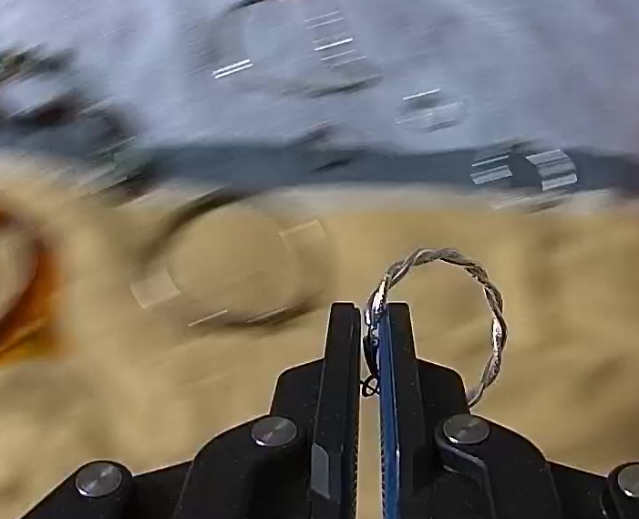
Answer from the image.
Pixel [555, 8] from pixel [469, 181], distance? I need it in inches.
~6.5 in
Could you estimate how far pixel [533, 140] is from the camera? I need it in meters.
~0.255 m
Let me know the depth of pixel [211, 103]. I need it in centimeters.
~25.8 cm
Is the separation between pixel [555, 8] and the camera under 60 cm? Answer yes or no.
Yes
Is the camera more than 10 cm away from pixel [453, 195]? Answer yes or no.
Yes
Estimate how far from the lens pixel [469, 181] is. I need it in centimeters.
~24.2 cm
